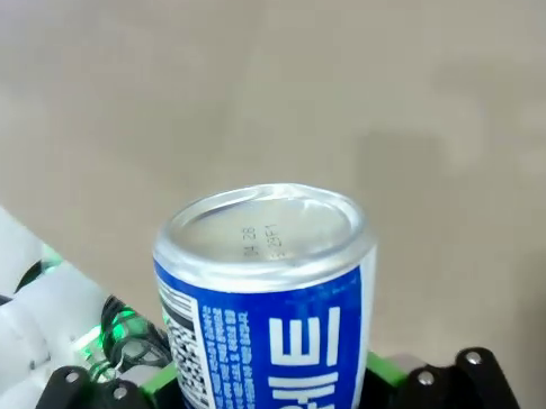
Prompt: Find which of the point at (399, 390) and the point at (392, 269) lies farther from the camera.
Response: The point at (392, 269).

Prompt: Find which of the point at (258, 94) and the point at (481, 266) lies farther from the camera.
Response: The point at (258, 94).

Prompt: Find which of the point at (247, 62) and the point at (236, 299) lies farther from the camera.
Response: The point at (247, 62).

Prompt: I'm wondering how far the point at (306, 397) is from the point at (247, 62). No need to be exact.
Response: About 214 mm.

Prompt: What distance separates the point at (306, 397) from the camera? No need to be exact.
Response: About 84 mm.

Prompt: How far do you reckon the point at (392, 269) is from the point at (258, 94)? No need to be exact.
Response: About 138 mm.

